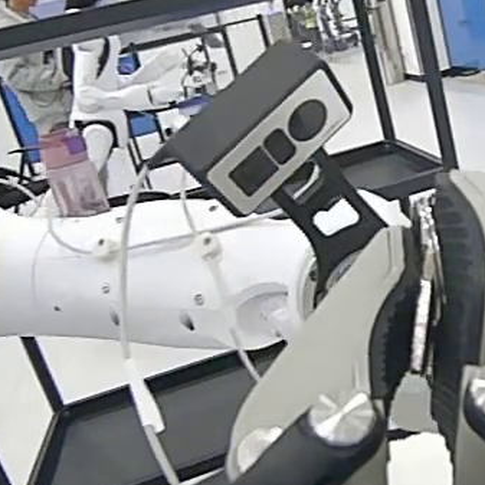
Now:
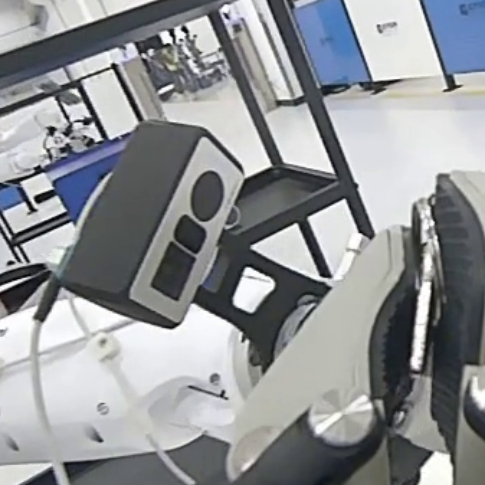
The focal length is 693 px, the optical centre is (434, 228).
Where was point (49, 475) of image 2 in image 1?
[126, 391]
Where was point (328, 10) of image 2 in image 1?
out of view
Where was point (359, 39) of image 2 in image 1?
out of view
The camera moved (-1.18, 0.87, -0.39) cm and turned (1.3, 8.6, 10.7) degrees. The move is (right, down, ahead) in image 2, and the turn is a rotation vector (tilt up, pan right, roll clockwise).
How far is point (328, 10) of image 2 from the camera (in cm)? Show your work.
Match in image 1: out of view, so can't triangulate
Depth by eye ≈ 644.9 cm
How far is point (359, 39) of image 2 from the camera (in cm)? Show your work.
Match in image 1: out of view, so can't triangulate
Depth by eye ≈ 635.9 cm
